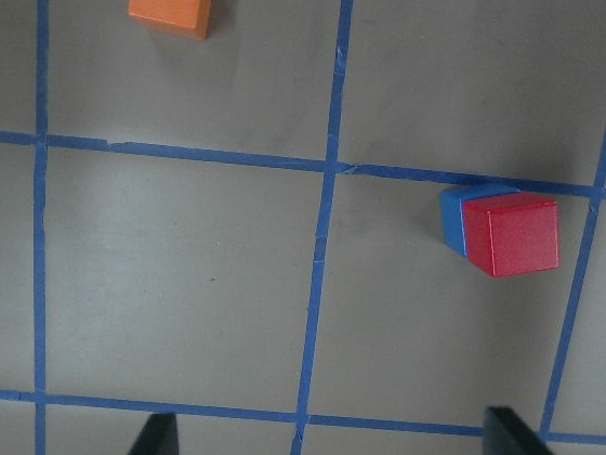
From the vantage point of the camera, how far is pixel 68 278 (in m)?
0.442

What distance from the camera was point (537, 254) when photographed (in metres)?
0.356

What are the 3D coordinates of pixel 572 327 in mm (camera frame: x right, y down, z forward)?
(252, 93, 473)

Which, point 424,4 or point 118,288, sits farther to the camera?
point 118,288

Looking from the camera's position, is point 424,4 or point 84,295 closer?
point 424,4

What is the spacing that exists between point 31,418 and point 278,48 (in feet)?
1.334

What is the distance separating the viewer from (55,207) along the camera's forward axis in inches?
16.94

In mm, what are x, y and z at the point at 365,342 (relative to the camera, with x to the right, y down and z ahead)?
(58, 107, 466)

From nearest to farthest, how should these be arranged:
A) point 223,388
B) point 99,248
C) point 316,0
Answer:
point 316,0 < point 99,248 < point 223,388

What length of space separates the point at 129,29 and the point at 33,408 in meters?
0.354

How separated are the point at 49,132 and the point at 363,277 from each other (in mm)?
297

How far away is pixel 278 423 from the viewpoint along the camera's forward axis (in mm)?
476

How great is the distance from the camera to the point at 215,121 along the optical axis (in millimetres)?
424

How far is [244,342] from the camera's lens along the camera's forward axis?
0.460 meters

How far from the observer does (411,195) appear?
443 mm

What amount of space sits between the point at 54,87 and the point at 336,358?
0.339 metres

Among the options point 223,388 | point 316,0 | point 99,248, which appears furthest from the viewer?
point 223,388

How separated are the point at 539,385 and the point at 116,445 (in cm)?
40.9

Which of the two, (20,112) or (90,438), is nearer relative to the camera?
(20,112)

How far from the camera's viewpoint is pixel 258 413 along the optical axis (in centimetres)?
47.4

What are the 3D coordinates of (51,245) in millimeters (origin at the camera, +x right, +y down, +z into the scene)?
(-221, 16, 436)

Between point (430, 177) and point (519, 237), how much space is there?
0.358 ft

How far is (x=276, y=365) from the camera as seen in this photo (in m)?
0.466
